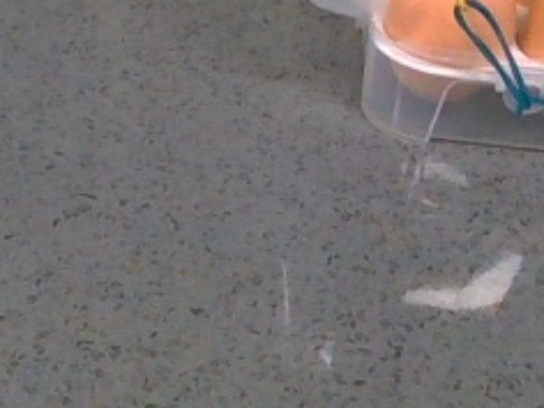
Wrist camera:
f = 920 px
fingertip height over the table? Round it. The tips are 12 cm up.
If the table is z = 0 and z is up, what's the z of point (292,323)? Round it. It's 0 cm up.
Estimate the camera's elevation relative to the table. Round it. It's 19 cm up.
